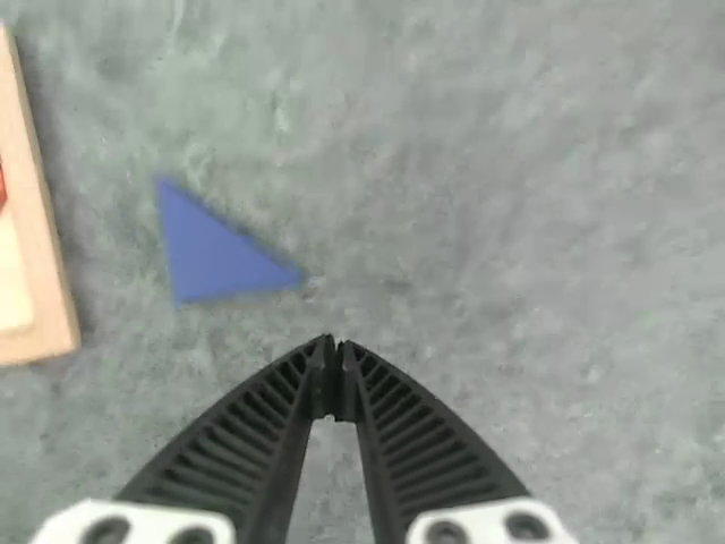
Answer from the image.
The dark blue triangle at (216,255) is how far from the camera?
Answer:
0.186 meters
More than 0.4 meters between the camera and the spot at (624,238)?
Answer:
no
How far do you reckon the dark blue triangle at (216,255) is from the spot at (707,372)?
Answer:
0.230 meters
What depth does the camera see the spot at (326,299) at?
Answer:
0.205 meters
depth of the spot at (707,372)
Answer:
0.243 meters
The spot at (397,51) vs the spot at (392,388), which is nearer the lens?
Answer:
the spot at (392,388)
